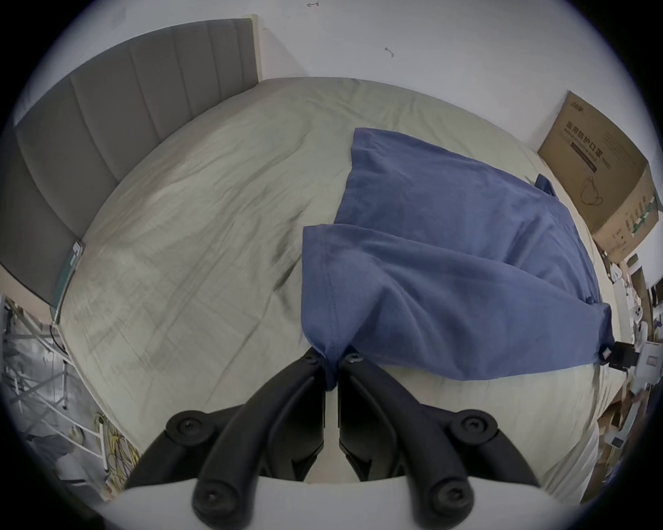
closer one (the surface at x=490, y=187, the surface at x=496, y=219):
surface at x=496, y=219
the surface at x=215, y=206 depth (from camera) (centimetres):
19.9
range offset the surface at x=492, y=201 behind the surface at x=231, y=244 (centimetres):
4.7
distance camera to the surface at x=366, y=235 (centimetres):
17.4
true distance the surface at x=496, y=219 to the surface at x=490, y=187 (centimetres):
8.6
